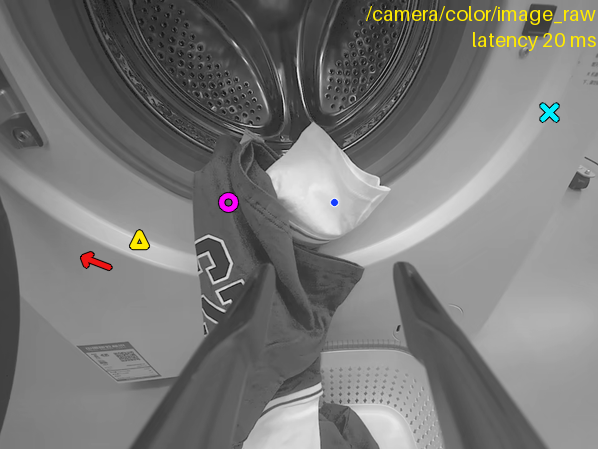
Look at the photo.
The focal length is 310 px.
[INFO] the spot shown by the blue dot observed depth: 0.202 metres.
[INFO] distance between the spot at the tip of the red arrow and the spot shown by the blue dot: 0.224 metres.
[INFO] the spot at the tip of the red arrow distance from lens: 0.274 metres.
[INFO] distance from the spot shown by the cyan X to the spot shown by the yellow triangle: 0.355 metres.
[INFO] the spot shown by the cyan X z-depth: 0.218 metres.
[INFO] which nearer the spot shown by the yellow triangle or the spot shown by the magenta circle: The spot shown by the magenta circle.
